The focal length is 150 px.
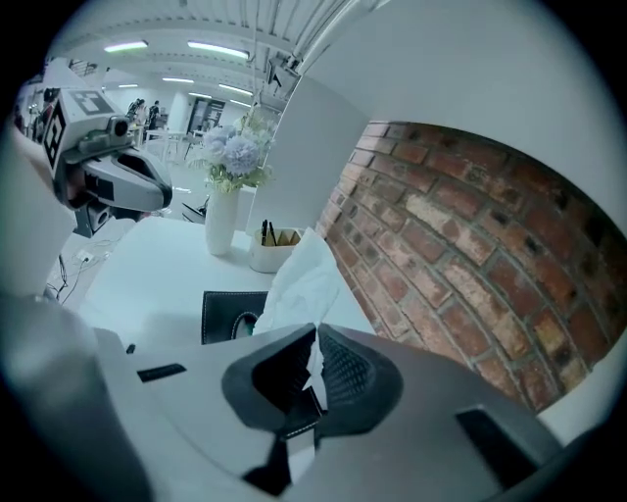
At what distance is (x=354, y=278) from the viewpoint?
440 mm

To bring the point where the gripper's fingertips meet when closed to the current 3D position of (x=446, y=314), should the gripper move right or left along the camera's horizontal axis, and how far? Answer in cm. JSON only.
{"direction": "right", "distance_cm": 25.4}

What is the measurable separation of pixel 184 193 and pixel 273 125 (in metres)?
2.613

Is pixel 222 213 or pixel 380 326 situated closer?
pixel 222 213

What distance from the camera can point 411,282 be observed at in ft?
0.943

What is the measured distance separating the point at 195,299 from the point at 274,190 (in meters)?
0.353

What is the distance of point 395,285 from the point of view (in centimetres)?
32.1

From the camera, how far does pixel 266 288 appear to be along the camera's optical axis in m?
0.351

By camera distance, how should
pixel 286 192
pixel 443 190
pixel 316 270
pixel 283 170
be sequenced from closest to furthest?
pixel 316 270 → pixel 443 190 → pixel 283 170 → pixel 286 192

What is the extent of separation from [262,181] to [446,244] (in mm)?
372

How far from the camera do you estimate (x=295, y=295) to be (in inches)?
4.96

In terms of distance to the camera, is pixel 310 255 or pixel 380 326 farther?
pixel 380 326

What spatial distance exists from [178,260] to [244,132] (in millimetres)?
322

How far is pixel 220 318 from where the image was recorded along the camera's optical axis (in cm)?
16.5

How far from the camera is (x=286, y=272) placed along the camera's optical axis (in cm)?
13.7

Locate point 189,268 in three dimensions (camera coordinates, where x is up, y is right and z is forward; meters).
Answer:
(-0.038, -0.299, 0.287)

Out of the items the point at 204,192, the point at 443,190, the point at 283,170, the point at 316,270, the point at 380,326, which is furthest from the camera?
the point at 204,192

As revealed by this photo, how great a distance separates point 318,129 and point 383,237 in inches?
13.66

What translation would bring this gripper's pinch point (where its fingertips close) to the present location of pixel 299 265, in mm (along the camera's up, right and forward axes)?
(41, -8, 30)

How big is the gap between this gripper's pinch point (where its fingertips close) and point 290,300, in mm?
26

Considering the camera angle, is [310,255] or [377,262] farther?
[377,262]

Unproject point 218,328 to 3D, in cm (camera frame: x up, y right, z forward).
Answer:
(-9.7, -12.2, 15.4)

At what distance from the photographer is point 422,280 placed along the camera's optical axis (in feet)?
0.876

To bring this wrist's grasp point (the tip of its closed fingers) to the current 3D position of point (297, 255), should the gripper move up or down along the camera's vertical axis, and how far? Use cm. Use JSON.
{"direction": "up", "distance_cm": 5.0}

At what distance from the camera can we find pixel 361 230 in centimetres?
44.2

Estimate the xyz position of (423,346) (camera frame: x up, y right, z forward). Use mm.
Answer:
(-195, 223, 233)

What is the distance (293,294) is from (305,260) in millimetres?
33
